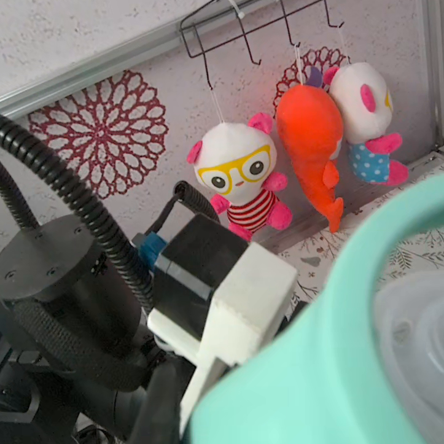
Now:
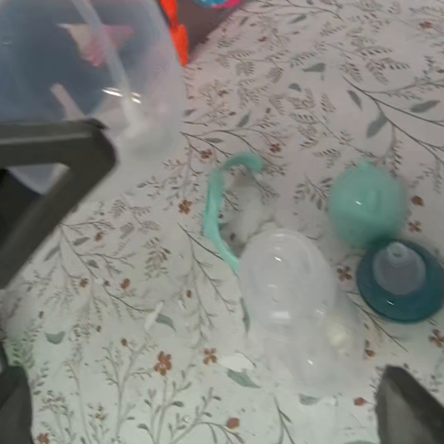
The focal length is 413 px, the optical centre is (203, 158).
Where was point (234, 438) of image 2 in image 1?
out of view
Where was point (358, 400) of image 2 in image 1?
out of view
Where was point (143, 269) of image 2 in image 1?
out of view
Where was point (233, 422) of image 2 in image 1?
out of view
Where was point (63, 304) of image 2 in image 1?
out of view
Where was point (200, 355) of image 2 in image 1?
out of view
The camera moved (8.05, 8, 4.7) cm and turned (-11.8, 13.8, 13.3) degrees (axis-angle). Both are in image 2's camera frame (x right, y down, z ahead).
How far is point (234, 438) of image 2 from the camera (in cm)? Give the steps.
Same point in image 1: out of view, so can't triangulate
Estimated depth ≈ 32.7 cm
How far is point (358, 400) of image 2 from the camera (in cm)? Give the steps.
Same point in image 1: out of view, so can't triangulate
Estimated depth ≈ 31.3 cm
